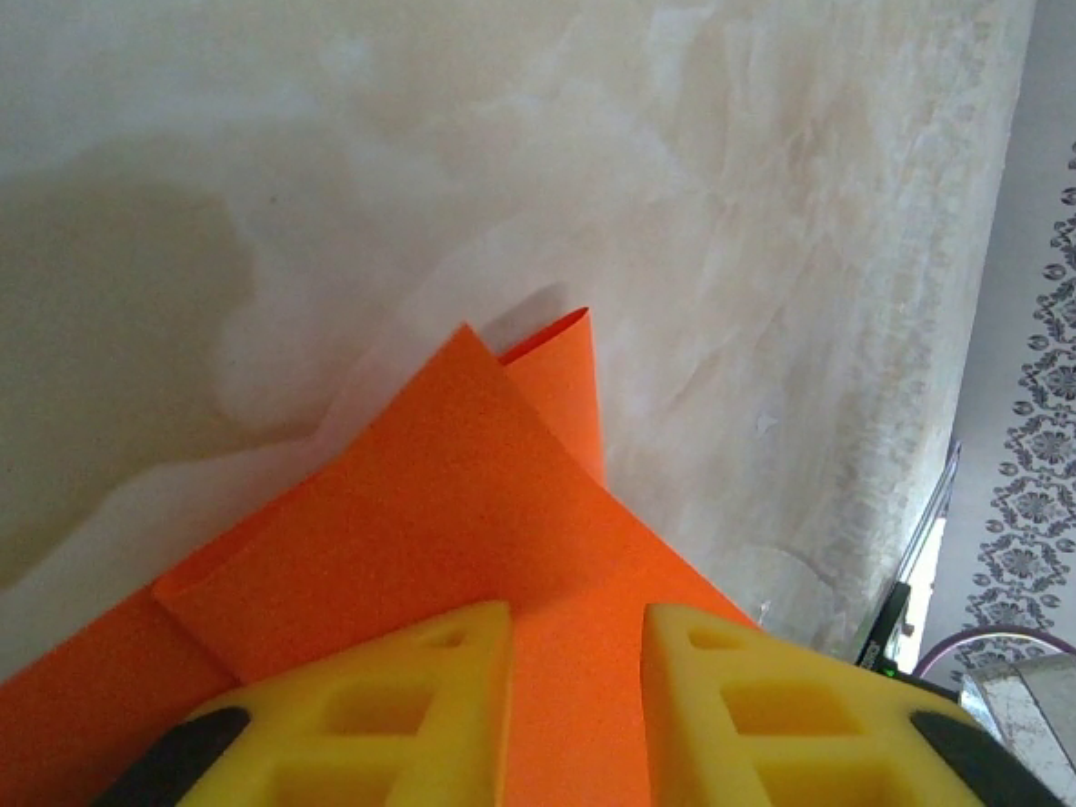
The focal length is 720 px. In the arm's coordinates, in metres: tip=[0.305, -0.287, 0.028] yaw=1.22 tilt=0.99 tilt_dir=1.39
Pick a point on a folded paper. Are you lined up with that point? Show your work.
Folded paper: at (455, 517)
Spot straight below the gripper: (539, 621)
Offset right in the picture ≈ -0.012 m
Offset up in the picture ≈ 0.020 m
Picture right, in the arm's axes = (cos(yaw), sin(yaw)) = (cos(1.22), sin(1.22)) = (0.344, 0.939)
Picture up, in the arm's axes = (-sin(yaw), cos(yaw)) = (-0.939, 0.344)
Move = offset right * picture right + offset up * picture up = -0.012 * (0.344, 0.939) + 0.020 * (-0.939, 0.344) = (-0.023, -0.004) m
New position = tip + move = (0.305, -0.287) + (-0.023, -0.004) = (0.282, -0.291) m
Length of the move = sqrt((-0.023)^2 + (-0.004)^2) = 0.023 m
Lined up (within 0.02 m)? 0.023 >= 0.02, so no
